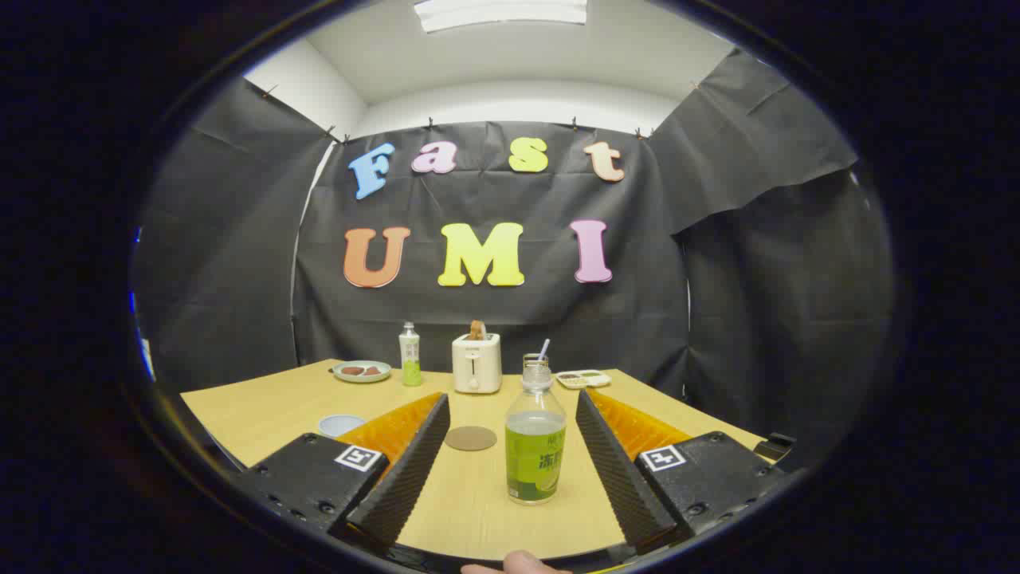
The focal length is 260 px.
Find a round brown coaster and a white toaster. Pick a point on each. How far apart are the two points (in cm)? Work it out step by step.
Round brown coaster: pixel (470, 438), depth ≈ 38.3 cm
White toaster: pixel (476, 363), depth ≈ 65.9 cm
Offset in the image plane ≈ 8.5 cm
Depth offset = 65.9 − 38.3 = 27.6 cm
Total distance = √(offset in the image plane² + depth offset²) = √(8.5² + 27.6²) = 28.9 cm
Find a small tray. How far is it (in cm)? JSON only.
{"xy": [583, 378], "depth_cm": 73.7}
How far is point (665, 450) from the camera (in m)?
0.06
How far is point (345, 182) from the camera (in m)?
0.98
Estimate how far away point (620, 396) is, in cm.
58.6
